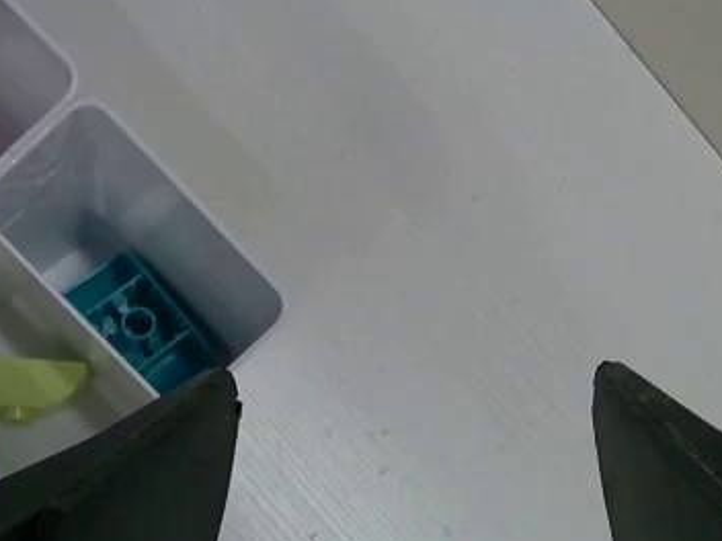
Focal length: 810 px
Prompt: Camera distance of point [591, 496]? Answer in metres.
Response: Approximately 0.418 metres.

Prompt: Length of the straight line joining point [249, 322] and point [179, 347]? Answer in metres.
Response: Approximately 0.055 metres.

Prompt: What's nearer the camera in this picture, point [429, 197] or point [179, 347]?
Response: Point [179, 347].

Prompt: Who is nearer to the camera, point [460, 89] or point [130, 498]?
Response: Point [130, 498].

